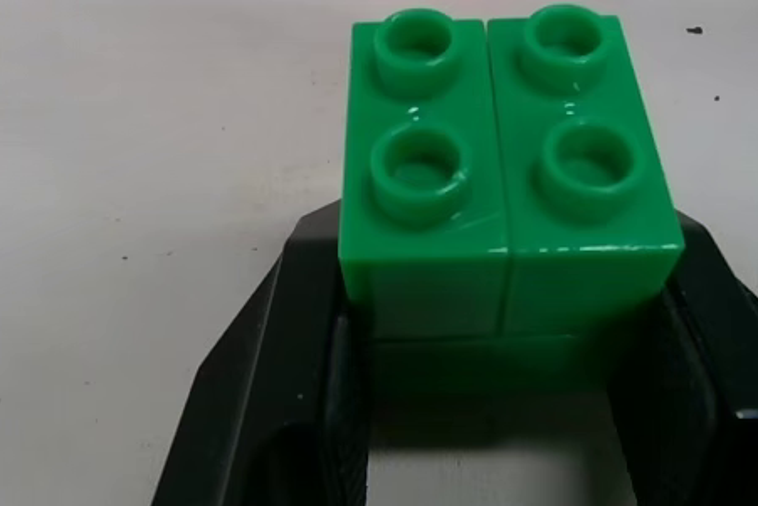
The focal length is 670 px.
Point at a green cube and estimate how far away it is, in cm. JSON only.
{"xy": [424, 226], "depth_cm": 6.6}
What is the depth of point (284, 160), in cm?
11.5
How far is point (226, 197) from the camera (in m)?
0.111
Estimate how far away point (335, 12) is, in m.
0.139
